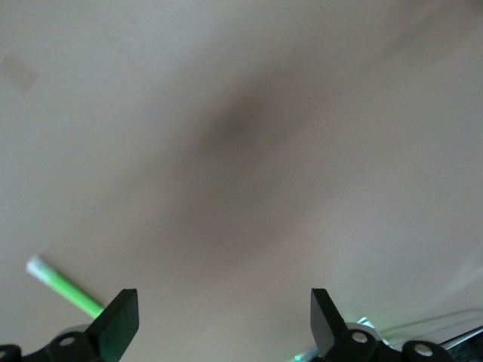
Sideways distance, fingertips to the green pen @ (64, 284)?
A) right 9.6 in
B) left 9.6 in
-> B)
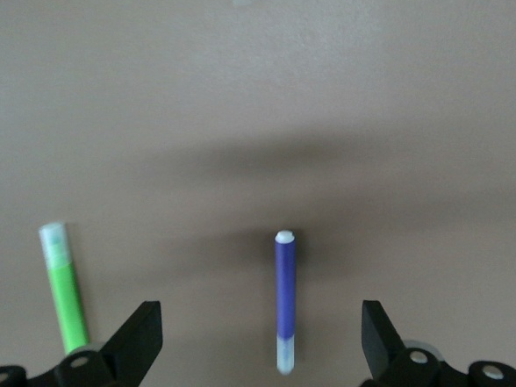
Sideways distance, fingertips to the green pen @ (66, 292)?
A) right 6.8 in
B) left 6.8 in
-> B)
